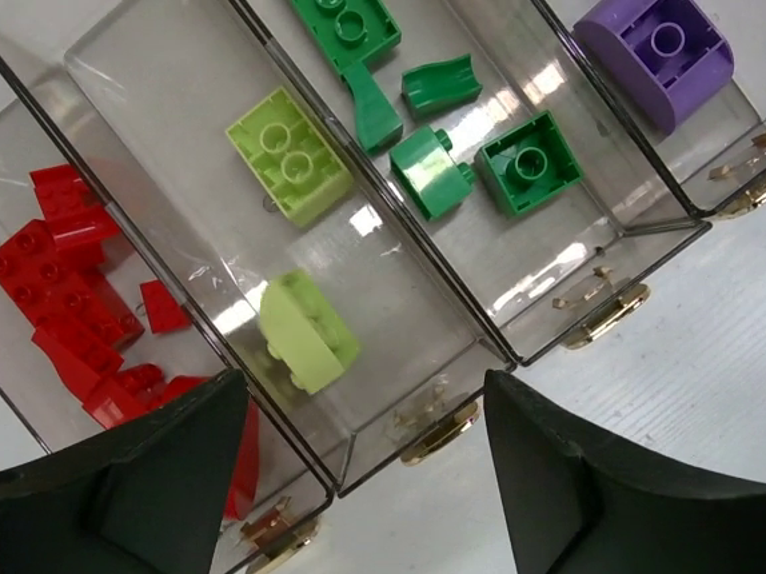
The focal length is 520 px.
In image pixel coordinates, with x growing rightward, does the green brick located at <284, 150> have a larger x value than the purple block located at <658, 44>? no
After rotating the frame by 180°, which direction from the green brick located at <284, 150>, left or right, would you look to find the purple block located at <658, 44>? left
